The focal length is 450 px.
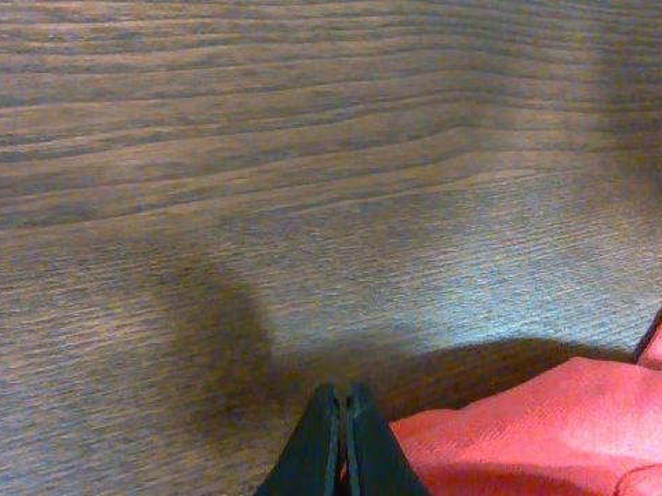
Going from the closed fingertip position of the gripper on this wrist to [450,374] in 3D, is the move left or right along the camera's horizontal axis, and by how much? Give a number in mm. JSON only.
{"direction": "right", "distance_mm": 33}

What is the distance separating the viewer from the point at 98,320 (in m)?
0.101

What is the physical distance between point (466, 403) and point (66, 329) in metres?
0.108

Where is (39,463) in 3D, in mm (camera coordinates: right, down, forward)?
(-62, 46, 96)

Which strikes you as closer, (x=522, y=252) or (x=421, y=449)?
(x=421, y=449)

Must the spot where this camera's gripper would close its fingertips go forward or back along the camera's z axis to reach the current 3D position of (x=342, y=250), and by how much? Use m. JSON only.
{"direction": "forward", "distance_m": 0.026}

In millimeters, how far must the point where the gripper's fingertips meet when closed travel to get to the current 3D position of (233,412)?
31

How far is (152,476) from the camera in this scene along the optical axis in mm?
104

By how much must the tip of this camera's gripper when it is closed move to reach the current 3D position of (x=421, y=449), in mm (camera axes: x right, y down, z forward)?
(22, 21, 25)

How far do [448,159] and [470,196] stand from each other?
13 millimetres

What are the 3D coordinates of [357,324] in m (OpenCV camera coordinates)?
(0.007, 0.021, 0.122)

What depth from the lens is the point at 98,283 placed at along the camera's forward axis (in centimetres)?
10.1

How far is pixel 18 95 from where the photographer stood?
0.318 feet

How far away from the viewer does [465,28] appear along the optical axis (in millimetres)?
137

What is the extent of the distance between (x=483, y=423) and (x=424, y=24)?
4.66 inches

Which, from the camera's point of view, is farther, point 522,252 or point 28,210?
point 522,252

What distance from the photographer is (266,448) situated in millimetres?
112

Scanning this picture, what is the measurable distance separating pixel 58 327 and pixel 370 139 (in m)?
0.088

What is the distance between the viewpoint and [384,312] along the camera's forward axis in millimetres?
125

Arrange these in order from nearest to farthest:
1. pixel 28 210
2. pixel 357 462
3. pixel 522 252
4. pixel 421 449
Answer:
pixel 357 462 < pixel 28 210 < pixel 421 449 < pixel 522 252

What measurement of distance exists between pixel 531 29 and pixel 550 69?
0.015m

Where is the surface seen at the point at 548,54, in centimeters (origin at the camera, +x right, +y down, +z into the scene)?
(7.4, -6.6, 14.8)

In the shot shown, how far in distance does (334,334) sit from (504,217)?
66 mm

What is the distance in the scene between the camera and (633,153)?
0.161 m

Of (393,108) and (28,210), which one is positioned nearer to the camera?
(28,210)

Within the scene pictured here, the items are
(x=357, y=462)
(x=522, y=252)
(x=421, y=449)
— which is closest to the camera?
(x=357, y=462)

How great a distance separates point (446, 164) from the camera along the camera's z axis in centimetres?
13.3
